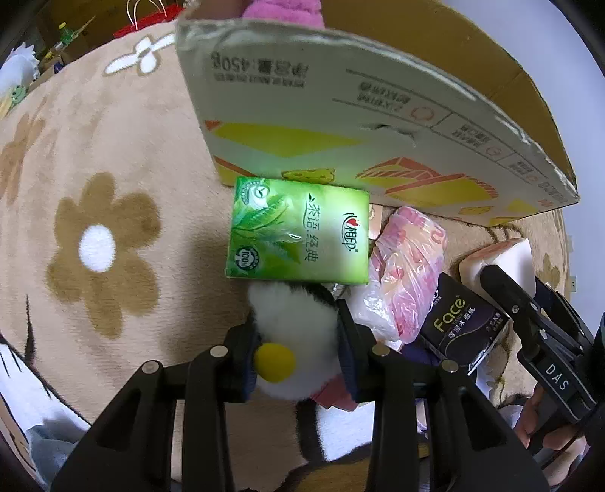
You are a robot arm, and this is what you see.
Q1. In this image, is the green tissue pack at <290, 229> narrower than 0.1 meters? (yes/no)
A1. yes

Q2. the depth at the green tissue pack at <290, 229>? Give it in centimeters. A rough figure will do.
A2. The green tissue pack at <290, 229> sits about 11 centimeters away.

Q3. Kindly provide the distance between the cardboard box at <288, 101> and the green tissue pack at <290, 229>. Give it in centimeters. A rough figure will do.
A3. Estimated: 6 centimeters.

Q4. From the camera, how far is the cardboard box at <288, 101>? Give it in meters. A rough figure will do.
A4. Its depth is about 0.06 meters.

